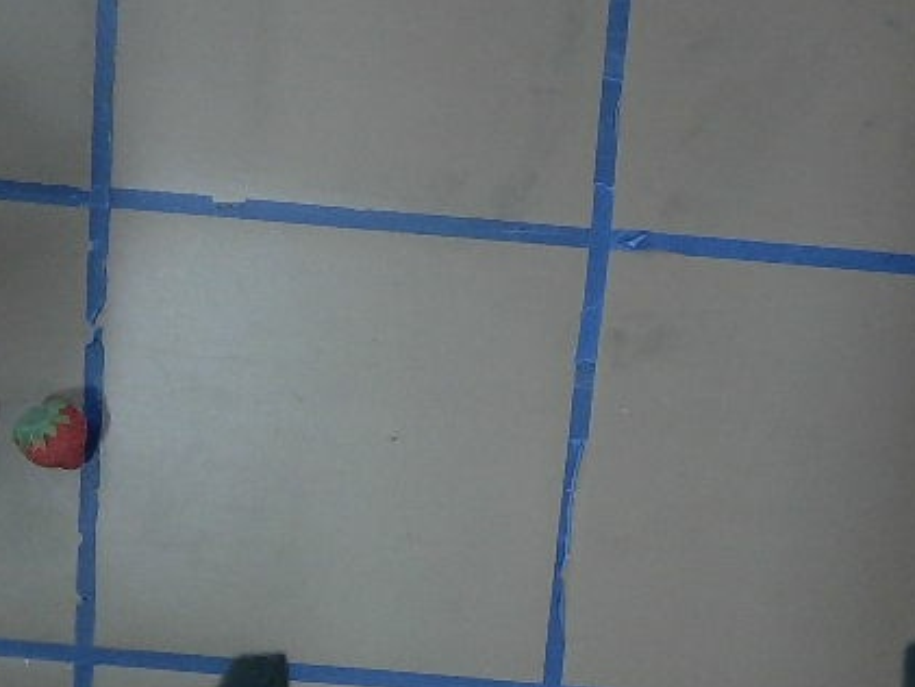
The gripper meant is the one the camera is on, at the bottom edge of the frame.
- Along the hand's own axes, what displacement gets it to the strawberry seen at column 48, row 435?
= Left: 0.236 meters, down: 0.035 meters, forward: 0.313 meters.
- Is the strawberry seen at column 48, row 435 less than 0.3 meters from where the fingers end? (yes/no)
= No.
